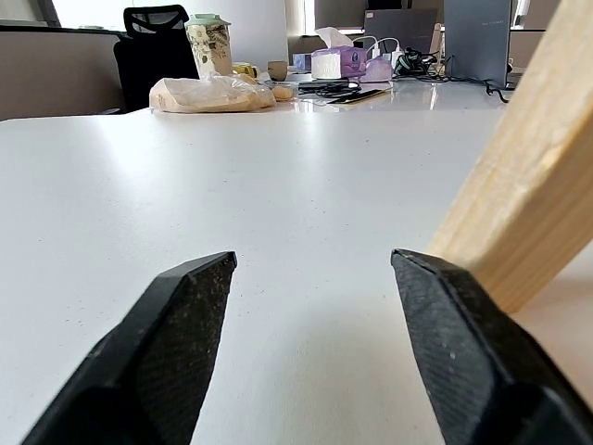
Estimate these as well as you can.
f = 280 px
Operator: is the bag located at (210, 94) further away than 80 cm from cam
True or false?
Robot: false
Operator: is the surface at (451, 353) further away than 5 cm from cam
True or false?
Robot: true
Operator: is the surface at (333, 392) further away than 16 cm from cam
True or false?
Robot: false
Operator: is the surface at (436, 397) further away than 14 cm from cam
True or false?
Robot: false
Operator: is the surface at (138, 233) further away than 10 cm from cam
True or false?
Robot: true
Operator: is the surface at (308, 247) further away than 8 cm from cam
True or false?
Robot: true
